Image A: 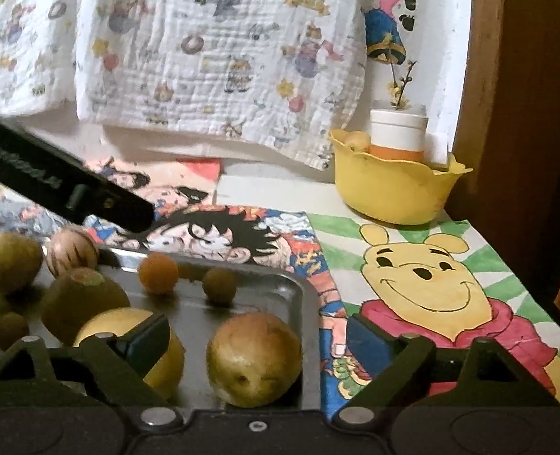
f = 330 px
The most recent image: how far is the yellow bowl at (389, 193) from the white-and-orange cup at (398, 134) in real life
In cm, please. Looks like 8.1 cm.
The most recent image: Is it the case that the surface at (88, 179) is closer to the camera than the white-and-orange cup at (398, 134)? yes
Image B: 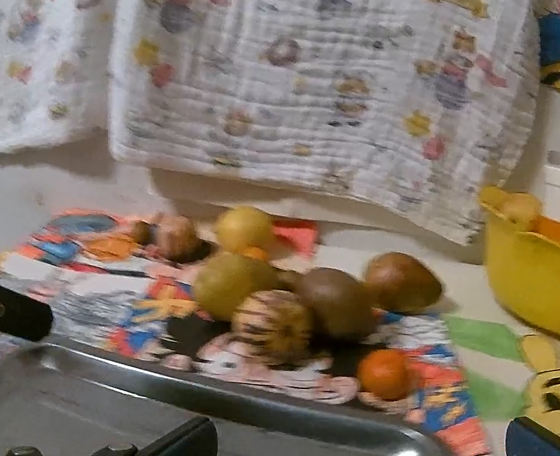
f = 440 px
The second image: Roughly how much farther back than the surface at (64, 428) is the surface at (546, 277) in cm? 9.5 cm farther.
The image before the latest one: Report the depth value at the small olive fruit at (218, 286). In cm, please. About 25.9 cm.
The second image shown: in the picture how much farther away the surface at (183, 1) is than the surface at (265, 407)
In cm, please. Around 20.1 cm, I think.
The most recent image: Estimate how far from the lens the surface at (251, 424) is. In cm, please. Depth: 23.9 cm.
